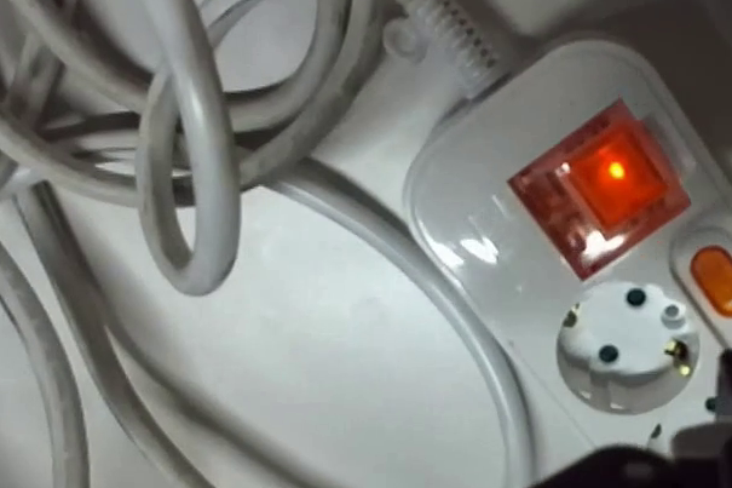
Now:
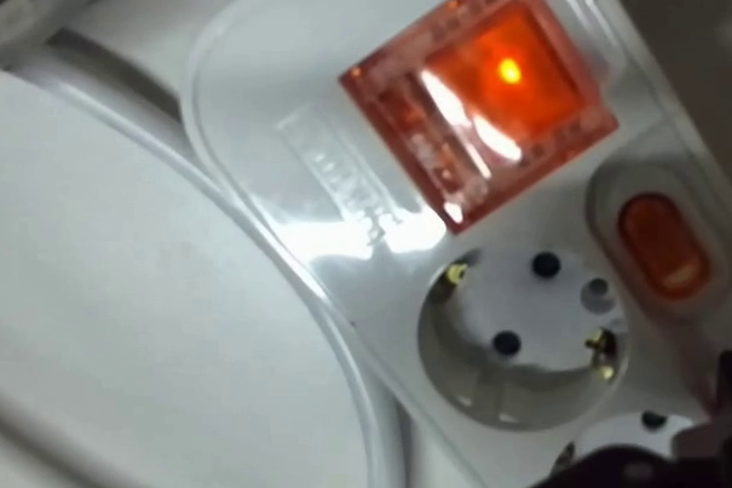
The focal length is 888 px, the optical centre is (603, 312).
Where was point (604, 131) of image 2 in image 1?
[681, 207]
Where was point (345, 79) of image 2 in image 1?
[511, 182]
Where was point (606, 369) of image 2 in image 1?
[684, 368]
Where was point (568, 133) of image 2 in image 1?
[656, 209]
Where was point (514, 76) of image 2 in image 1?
[620, 174]
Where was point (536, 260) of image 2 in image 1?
[629, 295]
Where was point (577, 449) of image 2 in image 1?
[662, 429]
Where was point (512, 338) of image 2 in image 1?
[612, 350]
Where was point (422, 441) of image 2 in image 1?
[544, 429]
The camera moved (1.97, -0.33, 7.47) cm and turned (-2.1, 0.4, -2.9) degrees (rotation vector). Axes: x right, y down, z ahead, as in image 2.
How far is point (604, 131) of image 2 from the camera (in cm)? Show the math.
Match in image 1: (681, 207)
Lens distortion: small
With the camera's turn undone = (681, 207) rotated by (2.1, -0.4, 2.9) degrees = (681, 178)
Shift in x = 681 - 604 = 77 px
Pixels from centre = 681 - 603 = 78 px
Depth = (focal length × move right - pixels from centre × move ahead) / shift = (888 × 1.97 - 78 × 7.47) / 77 = (1749.36 - 582.66) / 77 = 1166.7 / 77 = 15.2 cm
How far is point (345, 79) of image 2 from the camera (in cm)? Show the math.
Match in image 1: (511, 182)
Lens distortion: small
With the camera's turn undone = (511, 182) rotated by (2.1, -0.4, 2.9) degrees = (512, 144)
Shift in x = 512 - 345 = 167 px
Pixels from centre = 512 - 603 = -91 px
Depth = (focal length × move right - pixels from centre × move ahead) / shift = (888 × 1.97 - (-91) × 7.47) / 167 = (1749.36 - (-679.77)) / 167 = 2429.13 / 167 = 14.5 cm
